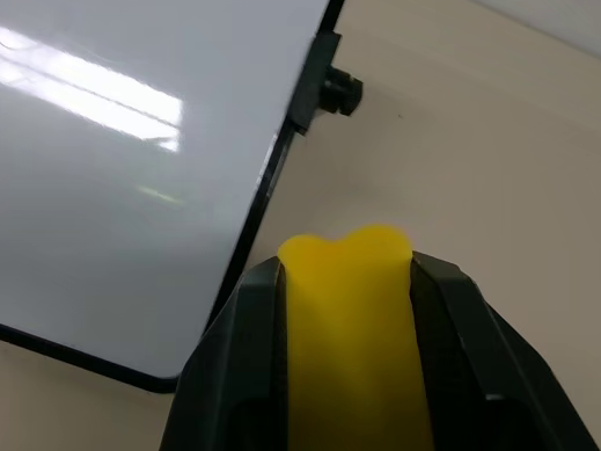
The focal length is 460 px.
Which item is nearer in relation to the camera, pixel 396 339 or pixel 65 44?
pixel 396 339

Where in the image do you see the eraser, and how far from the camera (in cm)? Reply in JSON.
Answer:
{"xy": [356, 347], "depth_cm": 8.6}

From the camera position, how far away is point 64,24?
0.519 ft

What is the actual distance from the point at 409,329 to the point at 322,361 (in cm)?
1.8

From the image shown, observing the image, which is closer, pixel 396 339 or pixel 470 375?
pixel 470 375

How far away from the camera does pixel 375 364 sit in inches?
3.29

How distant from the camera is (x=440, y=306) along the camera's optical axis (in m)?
0.07

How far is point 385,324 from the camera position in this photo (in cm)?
8.8

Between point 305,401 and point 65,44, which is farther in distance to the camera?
point 65,44

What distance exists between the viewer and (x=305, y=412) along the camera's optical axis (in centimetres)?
8.1

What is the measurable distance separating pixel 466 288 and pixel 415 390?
0.02 metres

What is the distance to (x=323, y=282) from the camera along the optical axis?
3.65 inches

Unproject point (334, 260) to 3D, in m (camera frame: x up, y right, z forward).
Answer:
(-0.007, 0.007, 0.095)

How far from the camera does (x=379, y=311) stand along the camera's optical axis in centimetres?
8.9

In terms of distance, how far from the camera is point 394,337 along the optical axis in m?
0.09

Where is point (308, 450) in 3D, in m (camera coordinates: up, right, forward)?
(-0.039, 0.001, 0.079)

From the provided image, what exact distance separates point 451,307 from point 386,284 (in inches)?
0.82

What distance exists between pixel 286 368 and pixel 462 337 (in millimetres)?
30
